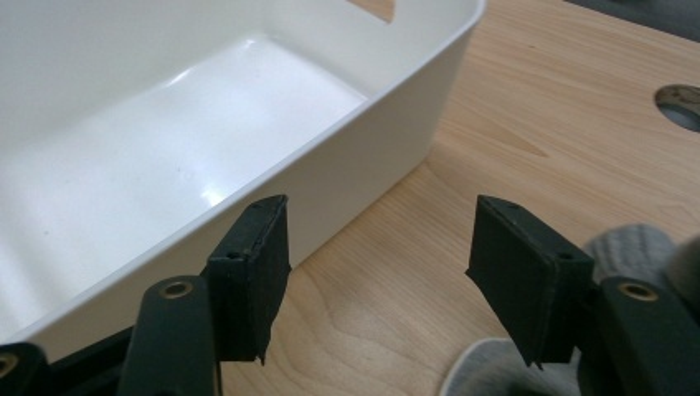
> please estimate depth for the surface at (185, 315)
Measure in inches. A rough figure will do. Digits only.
2
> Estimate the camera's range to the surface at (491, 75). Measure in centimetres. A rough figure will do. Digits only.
27
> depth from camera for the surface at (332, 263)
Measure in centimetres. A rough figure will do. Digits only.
18
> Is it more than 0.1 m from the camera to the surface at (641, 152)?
Yep.
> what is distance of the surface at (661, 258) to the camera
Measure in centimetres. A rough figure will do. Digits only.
12
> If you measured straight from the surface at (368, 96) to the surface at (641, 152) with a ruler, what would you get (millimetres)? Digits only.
177
